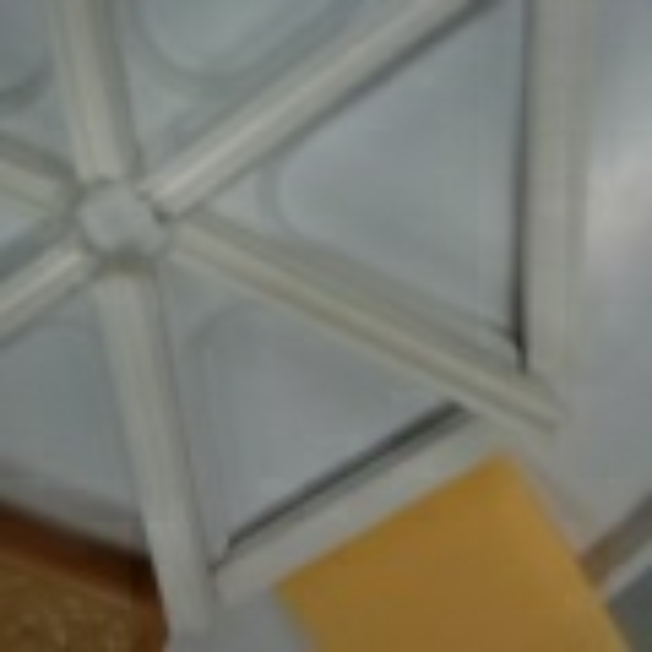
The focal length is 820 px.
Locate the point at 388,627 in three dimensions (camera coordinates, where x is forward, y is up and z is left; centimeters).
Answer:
(19.5, -6.5, -0.8)

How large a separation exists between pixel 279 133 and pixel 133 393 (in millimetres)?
57

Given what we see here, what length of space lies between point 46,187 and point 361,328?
6.0cm

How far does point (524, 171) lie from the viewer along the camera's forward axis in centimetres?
15.7

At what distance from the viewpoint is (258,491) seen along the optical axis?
18.5 centimetres

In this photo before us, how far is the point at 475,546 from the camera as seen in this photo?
0.616 ft

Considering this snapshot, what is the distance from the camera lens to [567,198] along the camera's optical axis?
0.16m

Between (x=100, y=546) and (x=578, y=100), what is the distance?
0.14 meters

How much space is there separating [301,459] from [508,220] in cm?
6.8

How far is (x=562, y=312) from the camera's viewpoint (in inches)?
6.44

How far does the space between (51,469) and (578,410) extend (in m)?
0.12

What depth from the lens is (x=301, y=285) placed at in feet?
0.48

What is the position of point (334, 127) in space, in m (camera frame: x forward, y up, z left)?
(0.151, 0.041, 0.003)

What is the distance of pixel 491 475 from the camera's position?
183 millimetres

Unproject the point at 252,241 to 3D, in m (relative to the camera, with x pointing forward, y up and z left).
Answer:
(0.153, 0.020, 0.019)

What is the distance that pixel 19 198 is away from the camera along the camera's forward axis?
142mm

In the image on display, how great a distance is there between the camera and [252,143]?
142mm

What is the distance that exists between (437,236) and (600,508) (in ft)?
0.24
